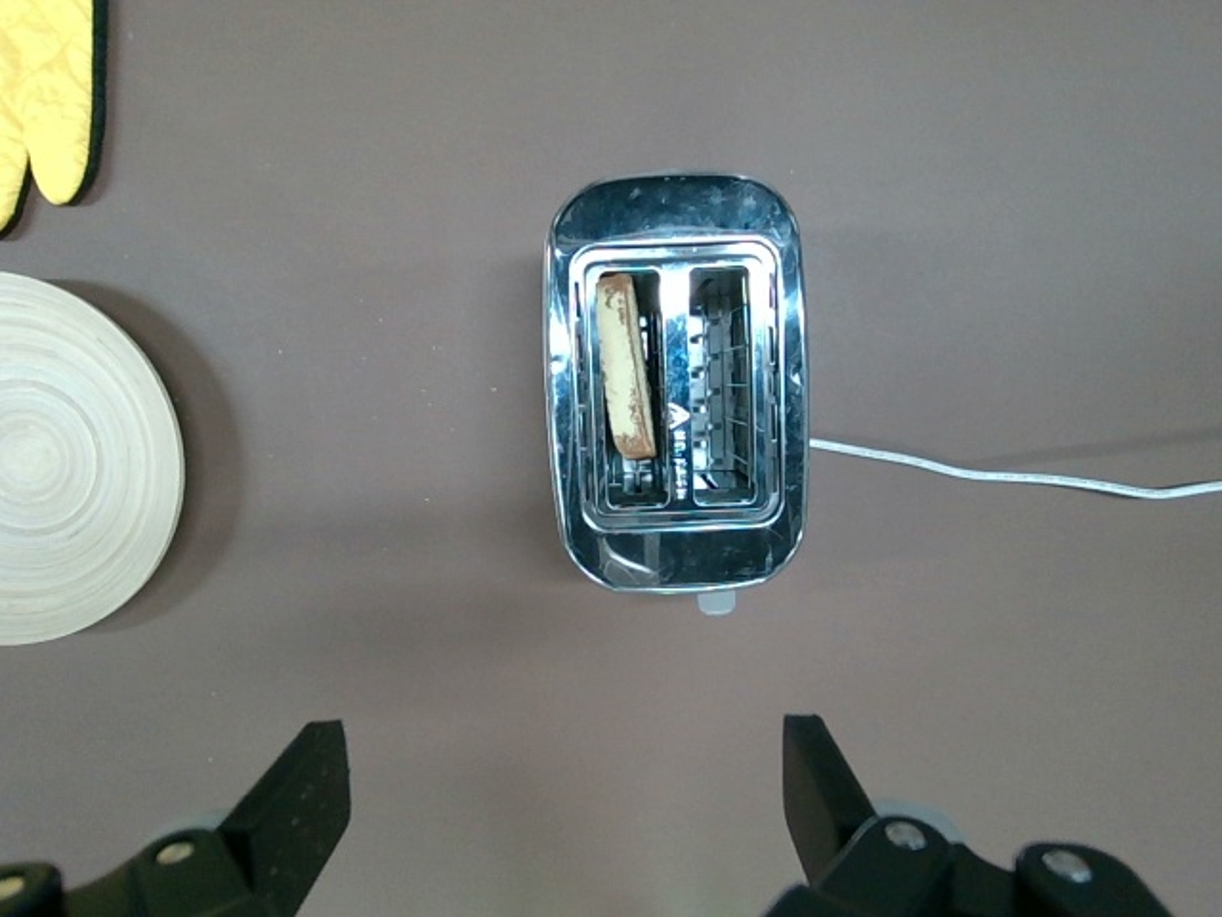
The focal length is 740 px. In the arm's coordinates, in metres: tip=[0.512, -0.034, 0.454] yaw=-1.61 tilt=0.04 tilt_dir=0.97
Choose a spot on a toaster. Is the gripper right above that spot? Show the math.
Toaster: pixel (667, 553)
Where the gripper would land: (610, 516)
Gap right in the image ~ 0.034 m
Gap up in the image ~ -0.023 m
Image right, in the arm's axes = (cos(yaw), sin(yaw)) = (cos(-1.61), sin(-1.61)) = (-0.039, -0.999)
Image up, in the arm's axes = (-sin(yaw), cos(yaw)) = (0.999, -0.039)
Move = gap right * image right + gap up * image up = 0.034 * (-0.039, -0.999) + (-0.023) * (0.999, -0.039) = (-0.024, -0.033) m
Goal = tip + move = (0.512, -0.034) + (-0.024, -0.033) = (0.488, -0.067) m
Length of the move = sqrt((-0.024)**2 + (-0.033)**2) = 0.041 m
Lined up (within 0.02 m)? 0.041 >= 0.02, so no
